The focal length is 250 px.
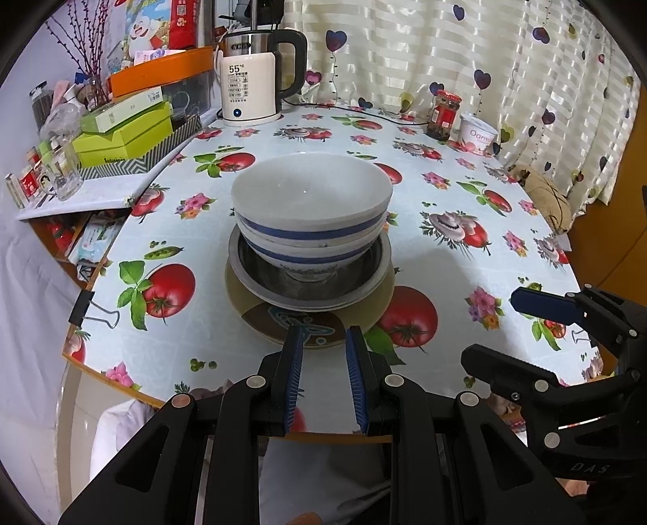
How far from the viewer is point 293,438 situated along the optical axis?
15.7 cm

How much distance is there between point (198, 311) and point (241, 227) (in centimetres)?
11.5

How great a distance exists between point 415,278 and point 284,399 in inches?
8.63

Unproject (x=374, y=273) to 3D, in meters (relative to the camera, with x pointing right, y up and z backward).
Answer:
(0.038, -0.002, -0.180)

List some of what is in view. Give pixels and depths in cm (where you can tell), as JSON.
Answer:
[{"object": "binder clip", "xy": [87, 307]}, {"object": "metal dish", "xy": [259, 279]}, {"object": "red jar", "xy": [443, 113], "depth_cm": 47.2}, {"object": "glass", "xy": [65, 174]}, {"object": "yogurt tub", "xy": [479, 133], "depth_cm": 47.1}, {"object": "white kettle", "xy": [251, 89], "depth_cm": 41.6}]

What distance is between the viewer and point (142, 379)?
168 millimetres

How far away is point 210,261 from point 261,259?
0.085m

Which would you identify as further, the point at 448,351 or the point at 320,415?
the point at 448,351

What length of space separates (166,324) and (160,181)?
27.1 centimetres

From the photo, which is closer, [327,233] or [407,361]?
[327,233]

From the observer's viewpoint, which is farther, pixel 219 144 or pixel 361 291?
pixel 219 144

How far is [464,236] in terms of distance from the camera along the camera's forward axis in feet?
1.007

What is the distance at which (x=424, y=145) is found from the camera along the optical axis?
493 mm

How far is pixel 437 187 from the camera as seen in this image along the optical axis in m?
0.376

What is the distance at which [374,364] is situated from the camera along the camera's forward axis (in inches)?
3.60

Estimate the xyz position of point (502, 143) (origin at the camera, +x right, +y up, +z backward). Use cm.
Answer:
(61.7, 43.9, -60.0)

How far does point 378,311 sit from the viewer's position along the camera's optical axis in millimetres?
193

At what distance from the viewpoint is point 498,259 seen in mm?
288
